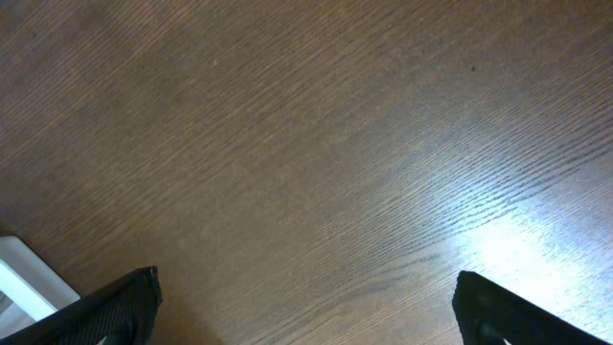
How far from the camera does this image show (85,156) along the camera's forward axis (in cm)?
24.2

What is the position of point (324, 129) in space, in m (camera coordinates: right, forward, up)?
(0.015, 0.234, 0.031)

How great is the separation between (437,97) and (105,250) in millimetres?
295

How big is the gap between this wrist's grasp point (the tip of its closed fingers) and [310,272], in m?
0.179

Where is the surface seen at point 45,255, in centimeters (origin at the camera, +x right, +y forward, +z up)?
(-22.1, 26.3, -7.2)

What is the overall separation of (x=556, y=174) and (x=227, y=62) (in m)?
0.267

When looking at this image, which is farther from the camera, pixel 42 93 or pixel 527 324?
pixel 42 93

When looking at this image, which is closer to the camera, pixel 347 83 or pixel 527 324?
pixel 527 324

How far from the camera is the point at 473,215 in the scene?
251 millimetres

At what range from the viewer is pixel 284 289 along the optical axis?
0.270 metres

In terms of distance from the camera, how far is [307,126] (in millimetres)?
234

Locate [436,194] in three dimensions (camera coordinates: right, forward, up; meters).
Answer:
(0.105, 0.247, -0.018)

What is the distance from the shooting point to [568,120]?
23.1cm

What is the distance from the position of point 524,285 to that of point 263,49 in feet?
0.954

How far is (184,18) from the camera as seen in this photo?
21.6 cm

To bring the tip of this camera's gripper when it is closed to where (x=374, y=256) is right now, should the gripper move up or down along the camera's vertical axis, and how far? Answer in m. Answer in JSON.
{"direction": "down", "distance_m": 0.037}

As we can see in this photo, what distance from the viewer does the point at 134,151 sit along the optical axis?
240mm

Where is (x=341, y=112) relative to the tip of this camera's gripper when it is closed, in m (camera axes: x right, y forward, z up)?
(0.028, 0.136, 0.078)

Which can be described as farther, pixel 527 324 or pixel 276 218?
pixel 276 218

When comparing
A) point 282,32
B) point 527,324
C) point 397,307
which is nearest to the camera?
point 527,324

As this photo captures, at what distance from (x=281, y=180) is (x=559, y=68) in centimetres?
21.9

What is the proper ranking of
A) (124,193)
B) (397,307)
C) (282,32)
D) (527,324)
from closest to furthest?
(527,324) → (282,32) → (124,193) → (397,307)

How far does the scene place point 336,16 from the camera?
0.704ft

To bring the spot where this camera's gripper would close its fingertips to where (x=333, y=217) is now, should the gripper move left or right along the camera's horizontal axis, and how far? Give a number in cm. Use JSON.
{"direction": "right", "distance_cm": 2.5}

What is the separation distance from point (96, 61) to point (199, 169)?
0.348 feet

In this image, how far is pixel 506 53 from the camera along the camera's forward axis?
8.63 inches

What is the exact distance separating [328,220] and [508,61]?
177 millimetres
